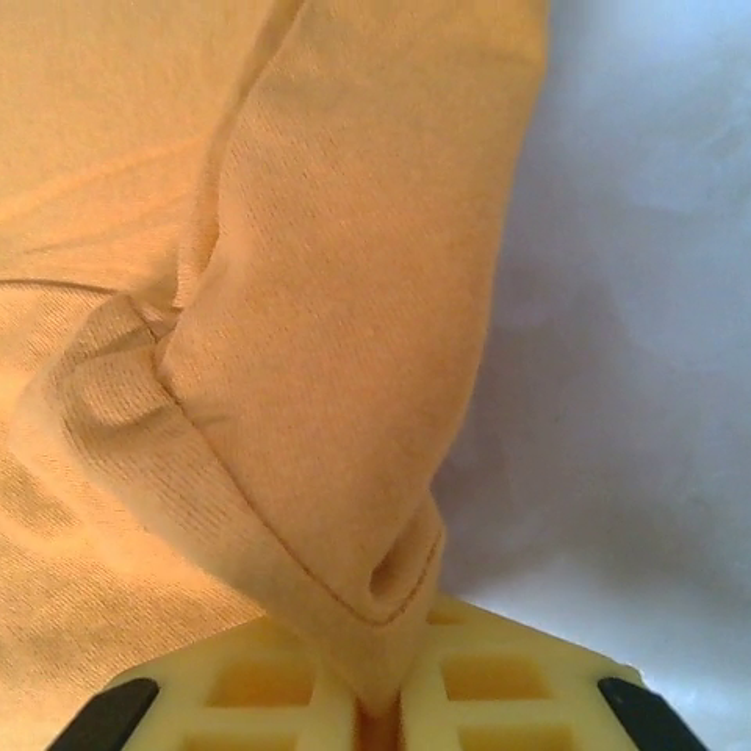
- am I lined up on the cloth at (279, 352) to within 2 centimetres
Answer yes or no.
- No.
- How far past the fingertips, in the pointing direction, is the cloth at (279, 352)? Give it in cm. Use a full sentence.
- The cloth at (279, 352) lies ahead of the gripper tips, along the gripper axis, by 0.7 centimetres.
